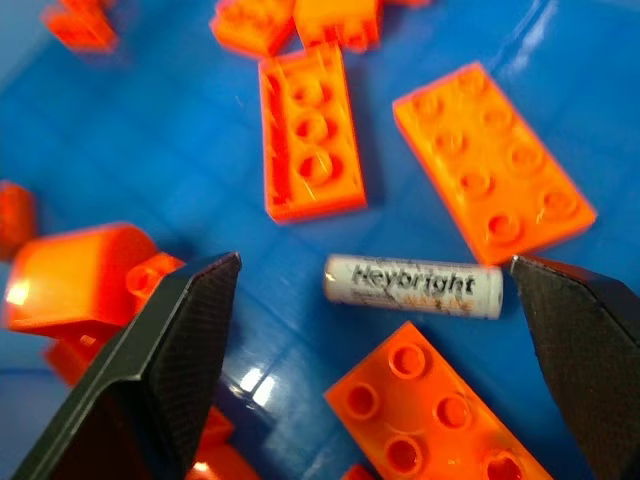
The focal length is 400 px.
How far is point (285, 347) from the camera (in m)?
0.120
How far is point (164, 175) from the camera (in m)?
0.155
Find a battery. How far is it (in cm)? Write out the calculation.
Pixel: (412, 288)
Edge pixels: (324, 277), (502, 293)
Apparent size = √((502 - 324)² + (293 - 277)²) = 179 px
True size ≈ 4.9 cm
Distance from the camera = focal length × true size / apparent size = 400 × 4.9 / 179 = 10.9 cm
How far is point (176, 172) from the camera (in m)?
0.154
